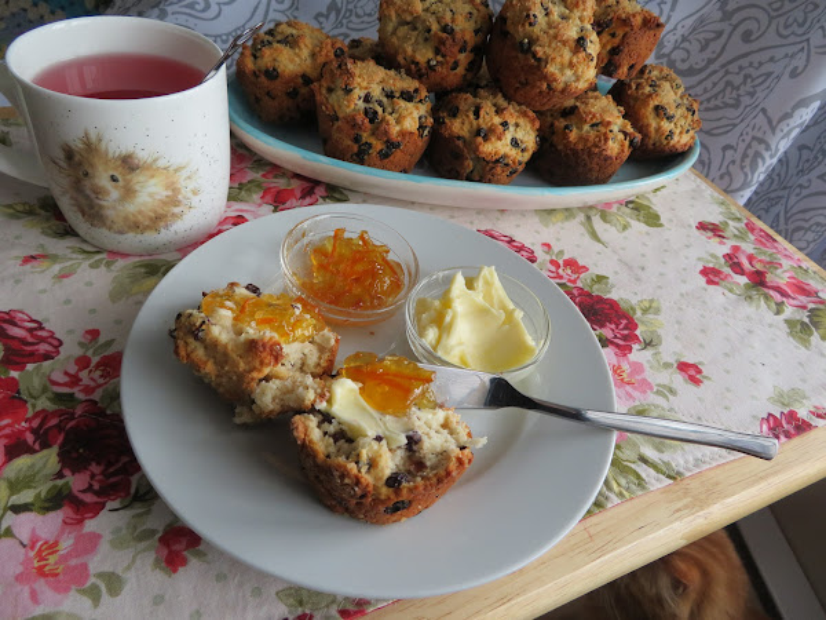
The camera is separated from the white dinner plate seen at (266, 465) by 35 centimetres.
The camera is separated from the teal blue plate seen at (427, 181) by 49 centimetres.
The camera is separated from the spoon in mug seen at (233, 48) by 41 centimetres.
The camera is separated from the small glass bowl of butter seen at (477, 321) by 41 centimetres.
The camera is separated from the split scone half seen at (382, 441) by 34 centimetres.
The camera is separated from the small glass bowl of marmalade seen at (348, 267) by 43 centimetres.
